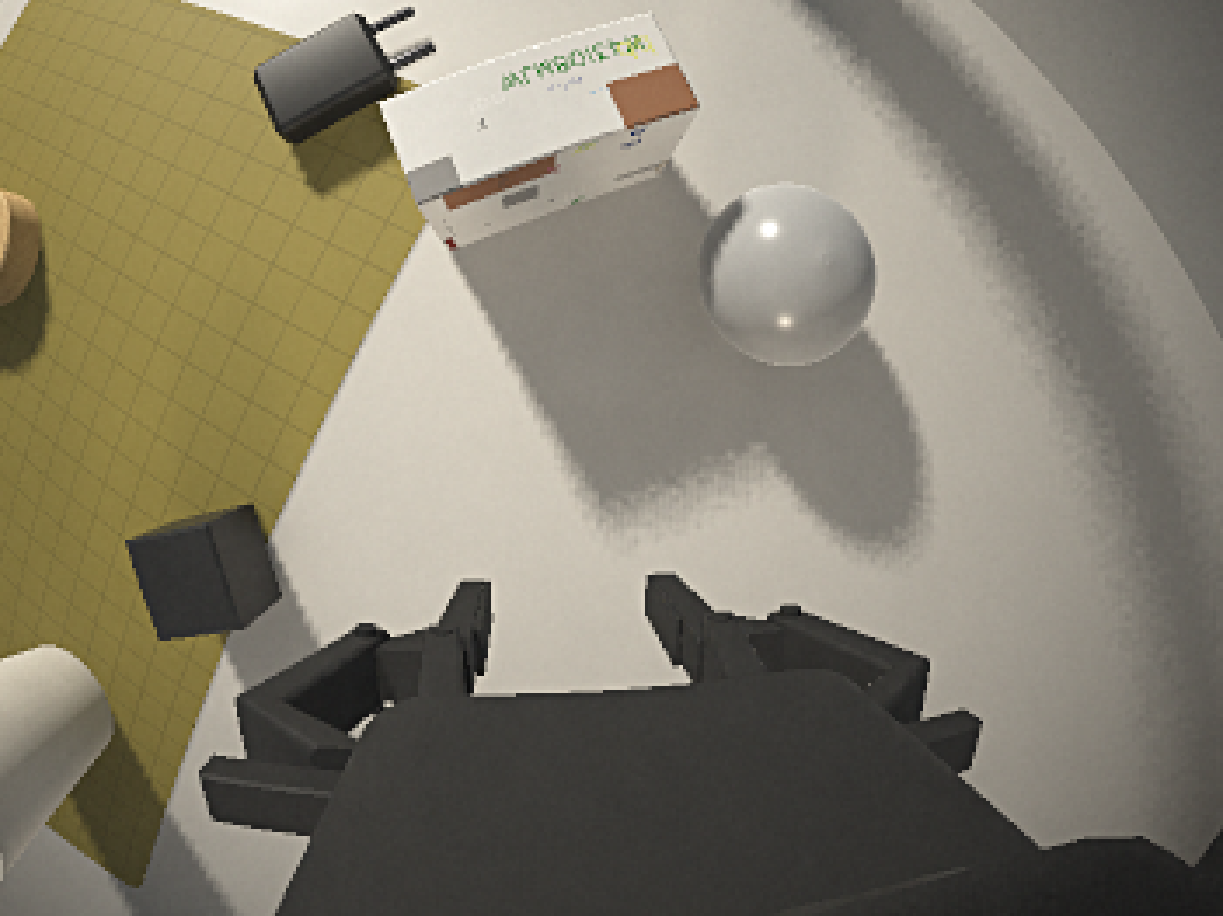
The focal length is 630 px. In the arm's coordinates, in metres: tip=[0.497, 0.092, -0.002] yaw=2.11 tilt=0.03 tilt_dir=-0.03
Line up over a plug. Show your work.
Plug: at (332, 74)
Where the gripper would land: (560, 542)
Error right in the picture ≈ -0.074 m
Error up in the picture ≈ 0.164 m
Picture right, in the arm's axes = (cos(yaw), sin(yaw)) = (cos(2.11), sin(2.11)) = (-0.513, 0.858)
Picture up, in the arm's axes = (-sin(yaw), cos(yaw)) = (-0.858, -0.513)
Move = error right · picture right + error up · picture up = -0.074 · (-0.513, 0.858) + 0.164 · (-0.858, -0.513) = (-0.103, -0.148) m
Goal = tip + move = (0.497, 0.092) + (-0.103, -0.148) = (0.394, -0.056) m
Length of the move = √((-0.103)² + (-0.148)²) = 0.180 m
Lined up before the move (within 0.02 m)? 0.180 ≥ 0.02, so no
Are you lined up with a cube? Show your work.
Cube: at (203, 572)
Where the gripper would land: (560, 542)
Error right in the picture ≈ -0.114 m
Error up in the picture ≈ -0.002 m
Picture right, in the arm's axes = (cos(yaw), sin(yaw)) = (cos(2.11), sin(2.11)) = (-0.513, 0.858)
Picture up, in the arm's axes = (-sin(yaw), cos(yaw)) = (-0.858, -0.513)
Move = error right · picture right + error up · picture up = -0.114 · (-0.513, 0.858) + (-0.002) · (-0.858, -0.513) = (0.060, -0.097) m
Goal = tip + move = (0.497, 0.092) + (0.060, -0.097) = (0.557, -0.005) m
Length of the move = √(0.060² + (-0.097)²) = 0.114 m
Lined up (within 0.02 m)? 0.114 ≥ 0.02, so no
